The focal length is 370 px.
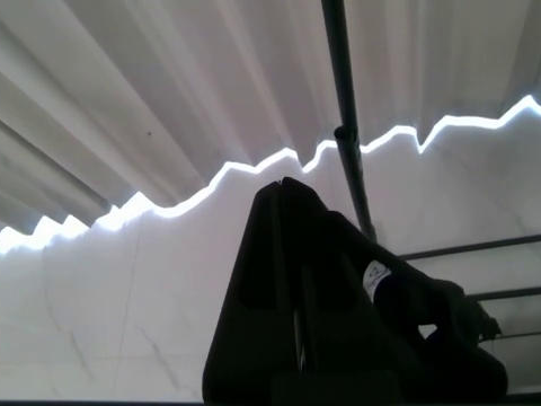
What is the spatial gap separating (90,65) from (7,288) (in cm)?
108.7

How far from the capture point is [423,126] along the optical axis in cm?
125.6

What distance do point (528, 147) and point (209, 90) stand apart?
1001 millimetres

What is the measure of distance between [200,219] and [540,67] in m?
1.19

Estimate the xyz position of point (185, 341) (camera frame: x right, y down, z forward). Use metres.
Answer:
(-0.281, 0.458, 1.193)

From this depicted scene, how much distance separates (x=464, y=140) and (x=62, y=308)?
61.74 inches

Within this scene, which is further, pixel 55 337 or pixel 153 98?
pixel 55 337

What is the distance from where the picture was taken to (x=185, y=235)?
1.36 metres

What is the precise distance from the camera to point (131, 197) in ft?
4.74

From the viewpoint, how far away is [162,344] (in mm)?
1206

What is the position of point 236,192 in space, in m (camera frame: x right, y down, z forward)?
(-0.129, -0.039, 1.374)

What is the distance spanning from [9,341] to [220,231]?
0.95m

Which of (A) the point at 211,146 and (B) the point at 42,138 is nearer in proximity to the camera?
(B) the point at 42,138

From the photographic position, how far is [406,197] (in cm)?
120.4

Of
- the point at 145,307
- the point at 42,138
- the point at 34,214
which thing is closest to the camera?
the point at 42,138

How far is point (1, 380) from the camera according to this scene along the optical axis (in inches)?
51.54

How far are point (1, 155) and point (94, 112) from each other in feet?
1.16

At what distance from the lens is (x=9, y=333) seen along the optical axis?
1380mm

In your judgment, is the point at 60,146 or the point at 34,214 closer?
the point at 60,146

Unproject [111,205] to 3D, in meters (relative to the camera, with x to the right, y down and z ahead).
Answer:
(-0.648, 0.012, 1.455)

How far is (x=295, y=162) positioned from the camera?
1.36 m

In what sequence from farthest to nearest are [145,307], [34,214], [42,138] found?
[34,214] > [145,307] > [42,138]

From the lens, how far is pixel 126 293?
1318mm
